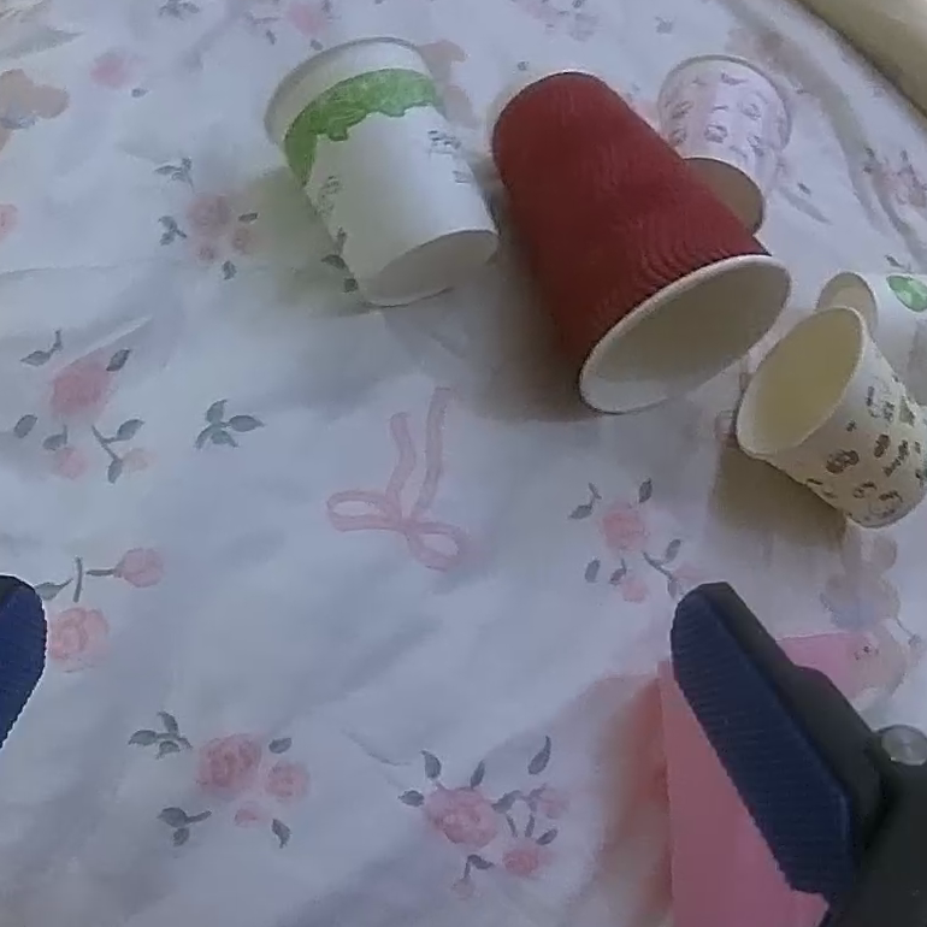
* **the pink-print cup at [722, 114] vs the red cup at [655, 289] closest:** The red cup.
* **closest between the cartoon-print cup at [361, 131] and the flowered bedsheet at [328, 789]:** The flowered bedsheet.
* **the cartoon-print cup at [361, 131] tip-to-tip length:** 3.8 inches.
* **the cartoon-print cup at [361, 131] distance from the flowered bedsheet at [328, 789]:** 8.3 inches.
